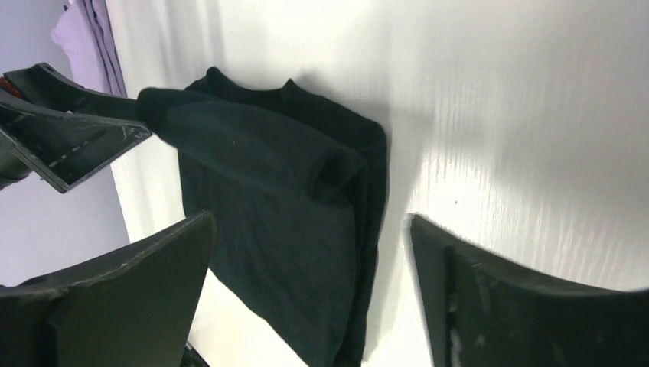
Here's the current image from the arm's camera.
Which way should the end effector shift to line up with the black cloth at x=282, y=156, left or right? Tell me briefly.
My answer: left.
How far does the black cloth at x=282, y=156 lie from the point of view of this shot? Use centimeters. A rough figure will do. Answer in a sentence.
It's roughly 19 cm from the lens.
